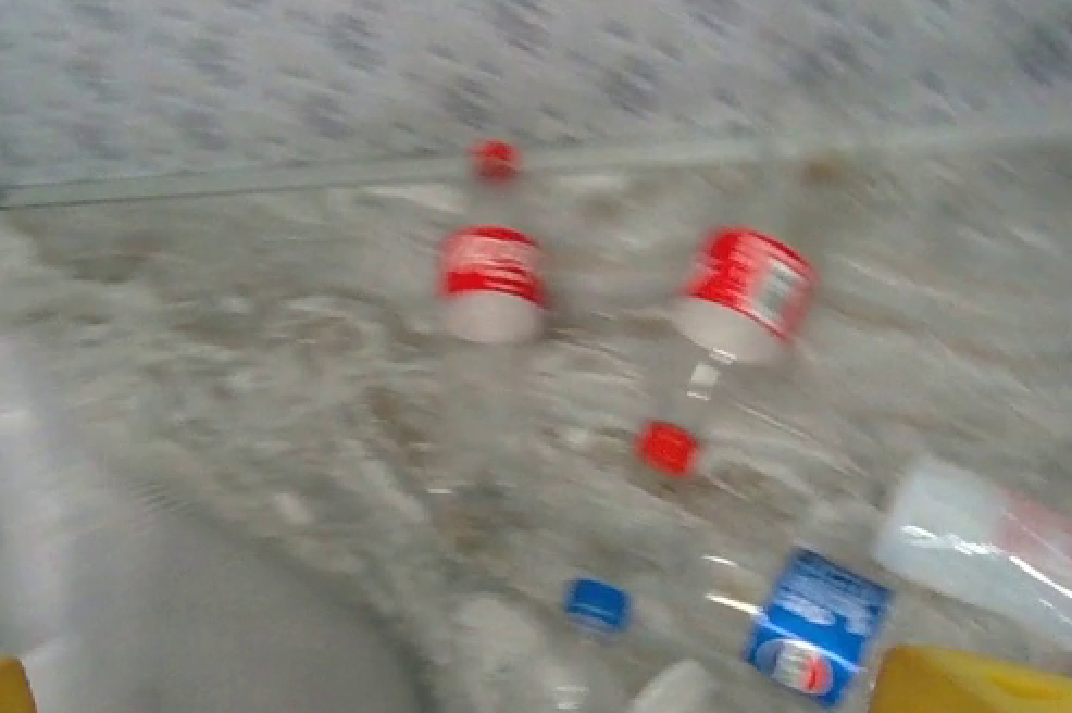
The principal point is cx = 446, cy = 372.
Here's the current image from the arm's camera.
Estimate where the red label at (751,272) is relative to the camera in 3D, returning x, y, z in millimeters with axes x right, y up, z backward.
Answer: (155, 51, -432)
